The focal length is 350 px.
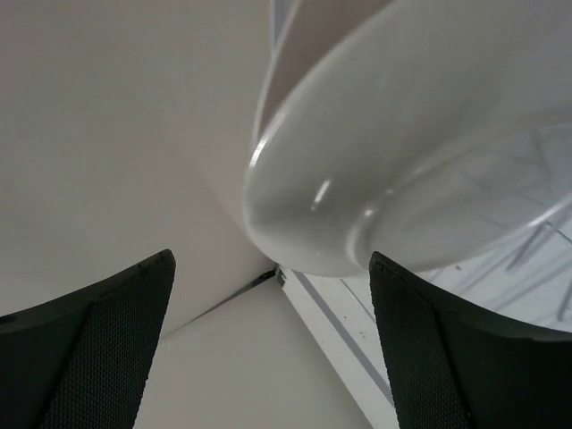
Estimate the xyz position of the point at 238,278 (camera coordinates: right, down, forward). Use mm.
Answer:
(-130, 158, 945)

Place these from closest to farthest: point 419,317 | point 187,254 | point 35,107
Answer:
1. point 419,317
2. point 35,107
3. point 187,254

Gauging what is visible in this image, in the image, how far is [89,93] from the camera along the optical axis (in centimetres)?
24.7

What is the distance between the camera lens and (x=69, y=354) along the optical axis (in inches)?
3.05

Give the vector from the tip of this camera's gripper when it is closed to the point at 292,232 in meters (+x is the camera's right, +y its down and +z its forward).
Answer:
(0.009, -0.011, 0.007)

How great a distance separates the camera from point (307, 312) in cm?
92.0

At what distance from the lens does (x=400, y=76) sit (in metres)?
0.10

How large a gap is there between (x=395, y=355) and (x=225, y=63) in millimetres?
273

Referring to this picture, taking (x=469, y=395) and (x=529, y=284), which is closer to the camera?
(x=469, y=395)

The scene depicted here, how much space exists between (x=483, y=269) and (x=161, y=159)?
327mm

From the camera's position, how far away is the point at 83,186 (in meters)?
0.32

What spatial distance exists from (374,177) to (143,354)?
10.4 centimetres

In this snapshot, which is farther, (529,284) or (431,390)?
(529,284)

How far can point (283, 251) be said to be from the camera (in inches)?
6.75

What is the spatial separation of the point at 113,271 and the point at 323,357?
0.74 meters

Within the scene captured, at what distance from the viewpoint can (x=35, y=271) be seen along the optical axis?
38.1 centimetres

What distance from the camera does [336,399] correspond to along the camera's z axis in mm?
1003

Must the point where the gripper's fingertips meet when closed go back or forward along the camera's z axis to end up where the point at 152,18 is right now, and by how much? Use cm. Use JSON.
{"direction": "forward", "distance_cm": 8.0}

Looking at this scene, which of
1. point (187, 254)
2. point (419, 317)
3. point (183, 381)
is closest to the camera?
point (419, 317)

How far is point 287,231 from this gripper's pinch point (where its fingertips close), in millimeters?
15

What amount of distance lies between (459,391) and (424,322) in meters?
0.02

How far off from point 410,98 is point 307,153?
3.8 cm

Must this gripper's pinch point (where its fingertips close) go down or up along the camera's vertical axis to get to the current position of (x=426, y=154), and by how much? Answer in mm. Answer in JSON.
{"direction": "up", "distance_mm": 41}

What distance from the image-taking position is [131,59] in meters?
0.24

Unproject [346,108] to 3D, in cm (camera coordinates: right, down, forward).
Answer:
(1.9, -3.5, 11.1)

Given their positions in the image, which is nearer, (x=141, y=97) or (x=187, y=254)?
(x=141, y=97)

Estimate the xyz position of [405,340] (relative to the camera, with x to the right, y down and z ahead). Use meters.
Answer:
(0.036, 0.036, 0.104)
